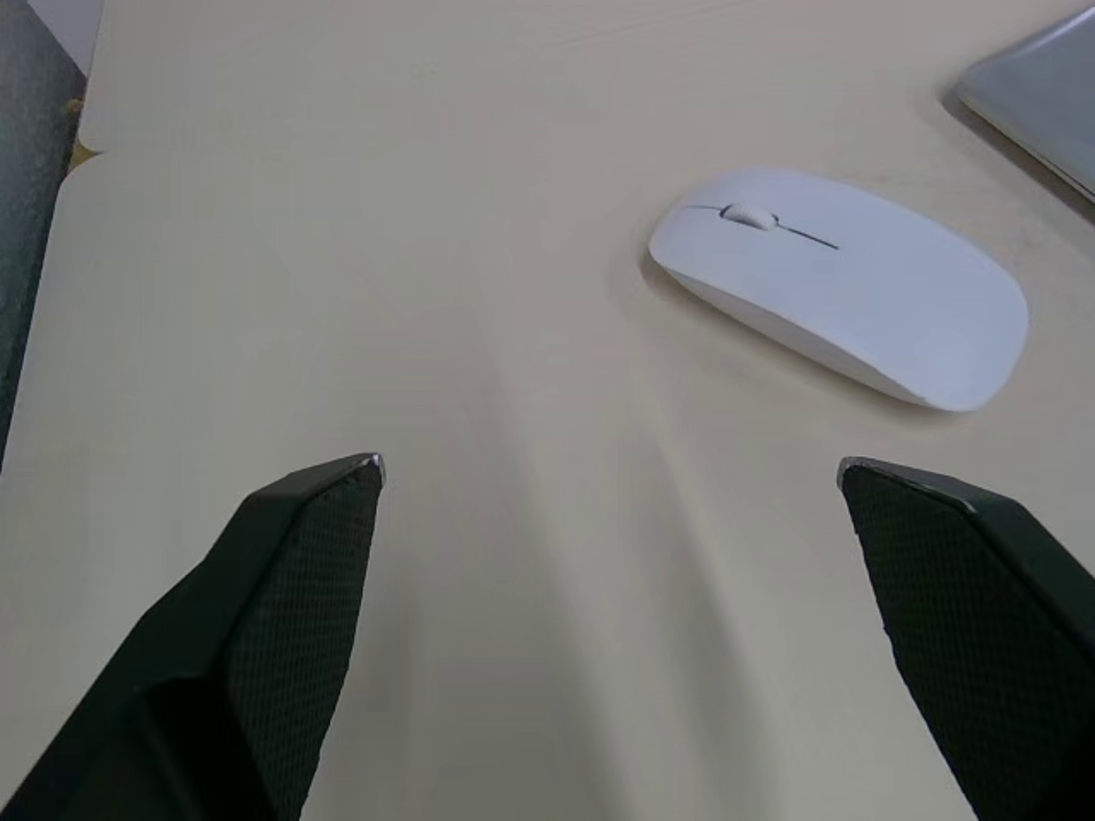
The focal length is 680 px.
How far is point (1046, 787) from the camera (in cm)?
6.2
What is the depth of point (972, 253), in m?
0.201
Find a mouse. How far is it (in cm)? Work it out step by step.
Pixel: (837, 284)
Endpoints: (684, 196), (1015, 361)
Size in the image = sqrt((1015 - 684)^2 + (361 - 196)^2) = 370 px
Real size ≈ 11.3 cm
Depth = focal length * real size / size in the image = 680 * 11.3 / 370 = 20.8 cm
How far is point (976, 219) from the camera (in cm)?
23.4
